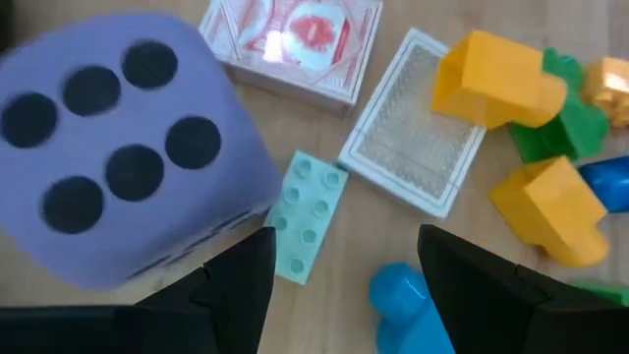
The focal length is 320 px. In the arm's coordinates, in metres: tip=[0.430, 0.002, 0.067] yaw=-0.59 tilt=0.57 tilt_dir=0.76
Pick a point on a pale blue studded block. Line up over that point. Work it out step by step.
Pale blue studded block: pixel (300, 215)
Where the gripper would land: (321, 240)
Error right in the image ≈ -0.012 m
Error up in the image ≈ 0.012 m
Image right, in the arm's axes = (cos(yaw), sin(yaw)) = (cos(-0.59), sin(-0.59)) = (0.831, -0.556)
Image up, in the arm's axes = (-sin(yaw), cos(yaw)) = (0.556, 0.831)
Move = error right × image right + error up × image up = -0.012 × (0.831, -0.556) + 0.012 × (0.556, 0.831) = (-0.003, 0.017) m
Target = tip + move = (0.430, 0.002) + (-0.003, 0.017) = (0.427, 0.019) m
Length of the move = √((-0.003)² + 0.017²) = 0.017 m
Already lined up (within 0.02 m)? 0.017 < 0.02, so yes
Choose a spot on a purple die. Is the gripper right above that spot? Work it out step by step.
Purple die: pixel (141, 170)
Where the gripper would land: (321, 240)
Error right in the image ≈ -0.064 m
Error up in the image ≈ 0.018 m
Image right, in the arm's axes = (cos(yaw), sin(yaw)) = (cos(-0.59), sin(-0.59)) = (0.831, -0.556)
Image up, in the arm's axes = (-sin(yaw), cos(yaw)) = (0.556, 0.831)
Move = error right × image right + error up × image up = -0.064 × (0.831, -0.556) + 0.018 × (0.556, 0.831) = (-0.043, 0.051) m
Target = tip + move = (0.430, 0.002) + (-0.043, 0.051) = (0.387, 0.053) m
Length of the move = √((-0.043)² + 0.051²) = 0.067 m
Lined up (within 0.02 m)? 0.067 ≥ 0.02, so no
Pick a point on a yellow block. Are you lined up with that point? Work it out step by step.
Yellow block: pixel (548, 206)
Where the gripper would land: (321, 240)
Error right in the image ≈ 0.113 m
Error up in the image ≈ 0.017 m
Image right, in the arm's axes = (cos(yaw), sin(yaw)) = (cos(-0.59), sin(-0.59)) = (0.831, -0.556)
Image up, in the arm's axes = (-sin(yaw), cos(yaw)) = (0.556, 0.831)
Move = error right × image right + error up × image up = 0.113 × (0.831, -0.556) + 0.017 × (0.556, 0.831) = (0.103, -0.049) m
Target = tip + move = (0.430, 0.002) + (0.103, -0.049) = (0.533, -0.047) m
Length of the move = √(0.103² + (-0.049)²) = 0.114 m
Lined up (within 0.02 m)? 0.114 ≥ 0.02, so no
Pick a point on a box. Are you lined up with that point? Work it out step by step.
Box: pixel (291, 44)
Where the gripper would land: (321, 240)
Error right in the image ≈ -0.018 m
Error up in the image ≈ 0.102 m
Image right, in the arm's axes = (cos(yaw), sin(yaw)) = (cos(-0.59), sin(-0.59)) = (0.831, -0.556)
Image up, in the arm's axes = (-sin(yaw), cos(yaw)) = (0.556, 0.831)
Move = error right × image right + error up × image up = -0.018 × (0.831, -0.556) + 0.102 × (0.556, 0.831) = (0.042, 0.095) m
Target = tip + move = (0.430, 0.002) + (0.042, 0.095) = (0.472, 0.097) m
Length of the move = √(0.042² + 0.095²) = 0.104 m
Lined up (within 0.02 m)? 0.104 ≥ 0.02, so no
